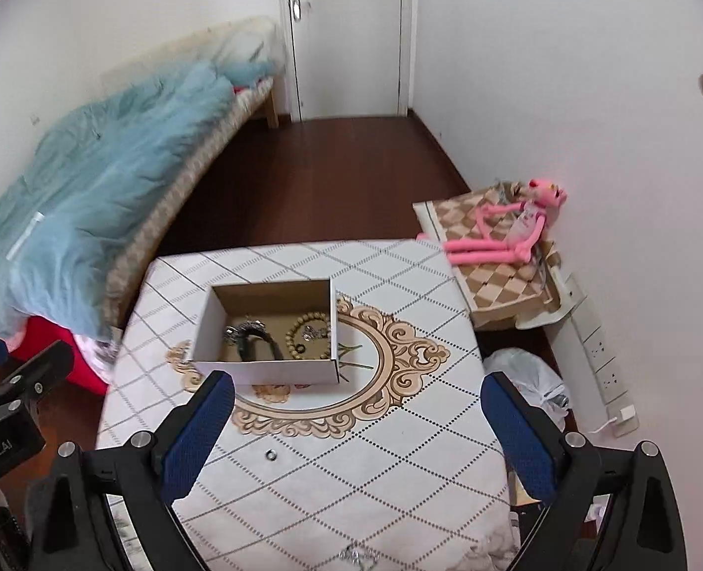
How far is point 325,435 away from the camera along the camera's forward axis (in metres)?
0.339

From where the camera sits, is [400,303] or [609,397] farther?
[609,397]

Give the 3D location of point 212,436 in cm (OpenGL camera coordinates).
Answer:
(-4.8, -5.2, -8.9)

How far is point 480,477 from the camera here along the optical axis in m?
0.290

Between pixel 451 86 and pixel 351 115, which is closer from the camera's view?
pixel 451 86

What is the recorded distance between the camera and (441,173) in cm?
161.1

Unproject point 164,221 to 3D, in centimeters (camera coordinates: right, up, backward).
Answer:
(-51.5, 17.6, -71.6)

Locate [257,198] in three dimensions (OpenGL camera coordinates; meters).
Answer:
(-0.480, 0.446, -1.476)

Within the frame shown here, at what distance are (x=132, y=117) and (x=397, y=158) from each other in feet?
5.312

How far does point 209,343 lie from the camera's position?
386 mm

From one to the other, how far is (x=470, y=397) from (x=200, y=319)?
0.369 meters

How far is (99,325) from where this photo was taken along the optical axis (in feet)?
1.448

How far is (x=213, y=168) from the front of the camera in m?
1.751

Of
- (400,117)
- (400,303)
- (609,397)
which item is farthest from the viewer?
(400,117)

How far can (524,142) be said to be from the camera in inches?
32.33

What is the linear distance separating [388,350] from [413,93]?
2.362m

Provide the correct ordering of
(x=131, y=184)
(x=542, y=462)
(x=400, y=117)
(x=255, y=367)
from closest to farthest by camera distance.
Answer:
(x=542, y=462) → (x=255, y=367) → (x=131, y=184) → (x=400, y=117)

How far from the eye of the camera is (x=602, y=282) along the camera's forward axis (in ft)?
1.818

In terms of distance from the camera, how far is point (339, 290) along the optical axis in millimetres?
486

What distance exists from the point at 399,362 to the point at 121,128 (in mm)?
1736

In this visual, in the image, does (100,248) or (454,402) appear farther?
(100,248)

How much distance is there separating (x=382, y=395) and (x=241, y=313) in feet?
0.801

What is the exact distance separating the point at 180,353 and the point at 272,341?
0.157 m
